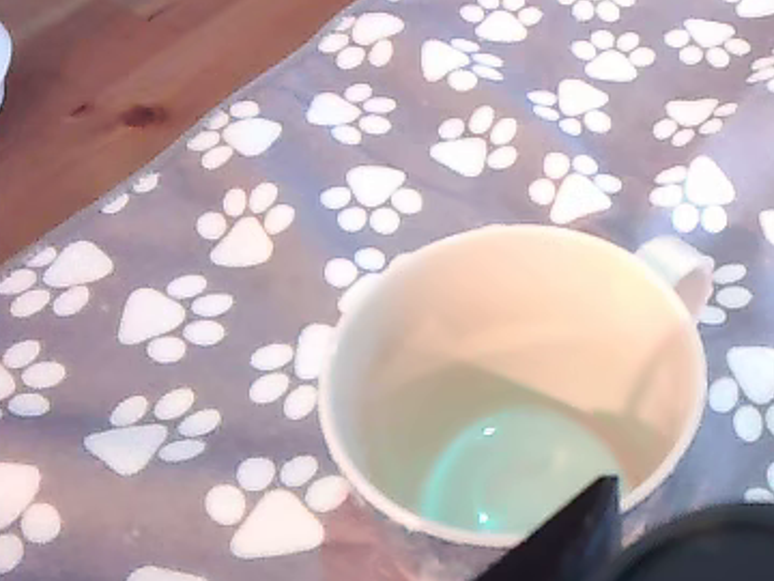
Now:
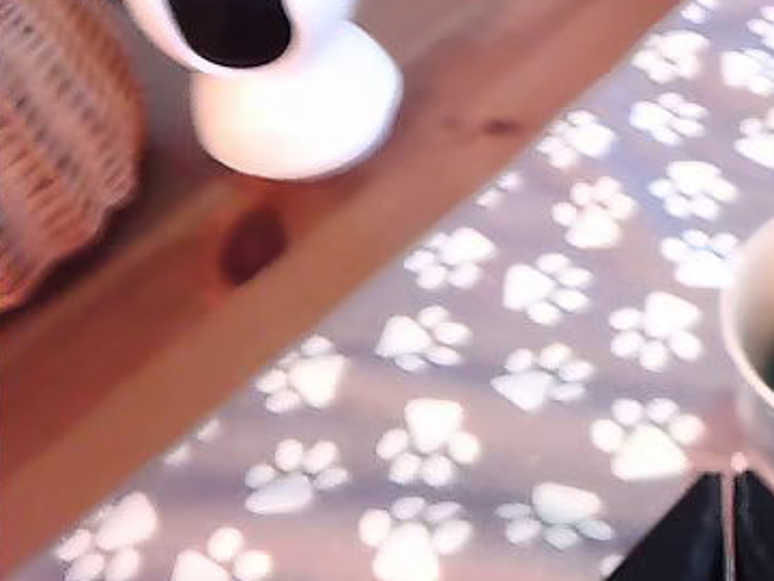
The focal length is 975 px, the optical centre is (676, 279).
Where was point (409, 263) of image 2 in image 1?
[4, 286]
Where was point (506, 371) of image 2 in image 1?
[110, 424]
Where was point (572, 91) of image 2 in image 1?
[241, 76]
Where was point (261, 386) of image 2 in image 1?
out of view
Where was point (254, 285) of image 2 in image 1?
out of view
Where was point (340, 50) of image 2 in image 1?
out of view
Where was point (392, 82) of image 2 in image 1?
[2, 58]
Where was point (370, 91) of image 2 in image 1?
out of view
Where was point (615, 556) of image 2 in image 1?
out of view
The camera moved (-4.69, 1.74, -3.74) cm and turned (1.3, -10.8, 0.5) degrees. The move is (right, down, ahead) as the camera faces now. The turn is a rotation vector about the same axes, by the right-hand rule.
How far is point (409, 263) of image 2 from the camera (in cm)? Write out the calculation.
Same point in image 1: (4, 286)
Lens distortion: small
With the camera's turn undone = (4, 286) rotated by (-1.3, 10.8, -0.5) degrees = (246, 311)
Shift in x = 246 - 409 = -163 px
Pixels from centre = 246 - 676 = -430 px
Depth = (focal length * move right - pixels from centre * move ahead) / shift = (975 * (-4.69) - (-430) * (-3.74)) / (-163) = (-4572.75 - 1608.2) / (-163) = -6180.95 / (-163) = 37.9 cm
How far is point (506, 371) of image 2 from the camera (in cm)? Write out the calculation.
Same point in image 1: (110, 424)
Lens distortion: small
With the camera's turn undone = (110, 424) rotated by (-1.3, 10.8, -0.5) degrees = (334, 437)
Shift in x = 334 - 506 = -172 px
Pixels from centre = 334 - 676 = -342 px
Depth = (focal length * move right - pixels from centre * move ahead) / shift = (975 * (-4.69) - (-342) * (-3.74)) / (-172) = (-4572.75 - 1279.08) / (-172) = -5851.83 / (-172) = 34.0 cm
